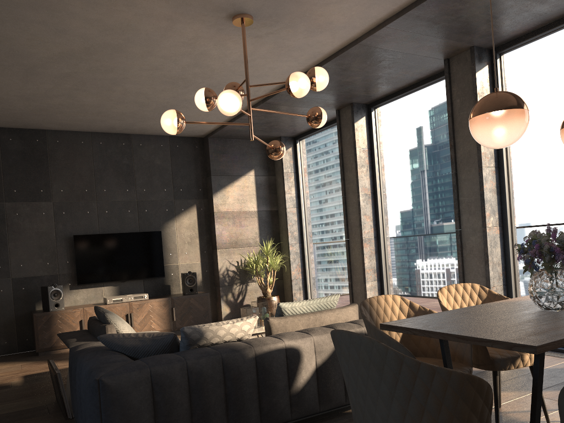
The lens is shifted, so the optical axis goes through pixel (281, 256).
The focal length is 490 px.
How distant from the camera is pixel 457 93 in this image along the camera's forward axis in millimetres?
5056

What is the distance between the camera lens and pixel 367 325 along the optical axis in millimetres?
2599

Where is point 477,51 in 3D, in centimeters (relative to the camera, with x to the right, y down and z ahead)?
(194, -204, 484)

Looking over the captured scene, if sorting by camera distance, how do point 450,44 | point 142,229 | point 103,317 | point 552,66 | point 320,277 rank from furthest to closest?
point 320,277
point 142,229
point 450,44
point 552,66
point 103,317

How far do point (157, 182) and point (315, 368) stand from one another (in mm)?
5318

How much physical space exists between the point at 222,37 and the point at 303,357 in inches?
116

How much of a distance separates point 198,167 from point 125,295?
2.39 m

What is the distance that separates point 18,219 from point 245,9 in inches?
179

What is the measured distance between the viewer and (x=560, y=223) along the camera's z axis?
451 cm

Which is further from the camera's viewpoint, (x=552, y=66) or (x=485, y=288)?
(x=552, y=66)

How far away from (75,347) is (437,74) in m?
4.73

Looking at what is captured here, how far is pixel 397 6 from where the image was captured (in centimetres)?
398

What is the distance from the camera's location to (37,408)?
3963 millimetres

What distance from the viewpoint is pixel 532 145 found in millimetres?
4687

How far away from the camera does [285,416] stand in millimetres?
2984

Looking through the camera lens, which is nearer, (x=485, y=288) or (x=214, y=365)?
(x=214, y=365)

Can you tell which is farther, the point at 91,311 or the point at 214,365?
the point at 91,311

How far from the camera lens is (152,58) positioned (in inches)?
183

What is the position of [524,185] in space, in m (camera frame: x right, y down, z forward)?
(2.39, -0.70, 4.78)

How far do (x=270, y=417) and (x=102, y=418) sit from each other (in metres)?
0.97

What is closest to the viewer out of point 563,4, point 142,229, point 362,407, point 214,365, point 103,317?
point 362,407

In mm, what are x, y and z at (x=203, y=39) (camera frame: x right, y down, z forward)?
(-698, -1928, 4328)

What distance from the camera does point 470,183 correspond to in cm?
501
